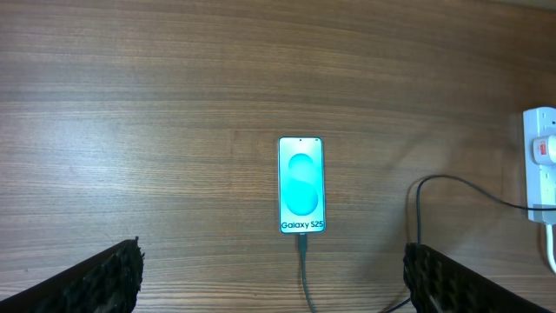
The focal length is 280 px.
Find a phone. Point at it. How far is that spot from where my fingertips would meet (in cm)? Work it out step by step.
Where the fingertips would meet: at (275, 257), depth ≈ 9.5 cm
Phone: at (301, 203), depth ≈ 42.7 cm
Forward = object depth - fingertip depth = 42.7 - 9.5 = 33.2 cm
Right of the fingertips ≈ 3.6 cm
Down from the fingertips ≈ 3.7 cm
Distance = √(forward² + right² + down²) = √(33.2² + 3.6² + 3.7²) = 33.6 cm
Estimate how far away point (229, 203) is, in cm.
41.8
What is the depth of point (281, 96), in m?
0.450
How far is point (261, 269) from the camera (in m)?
0.415
